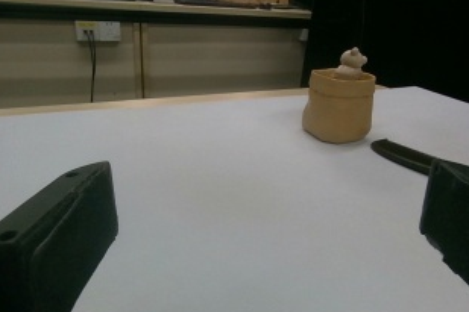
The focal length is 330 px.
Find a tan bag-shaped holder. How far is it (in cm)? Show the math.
Position in the image: (336, 114)
Edges: (334, 143), (342, 79)
Size in the image = sqrt((342 - 334)**2 + (143 - 79)**2) = 64 px
Actual size ~ 7.5 cm
Depth = focal length * actual size / size in the image = 330 * 7.5 / 64 = 38.7 cm
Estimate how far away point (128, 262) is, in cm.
20.7
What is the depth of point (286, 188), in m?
0.299
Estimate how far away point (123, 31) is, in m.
1.399
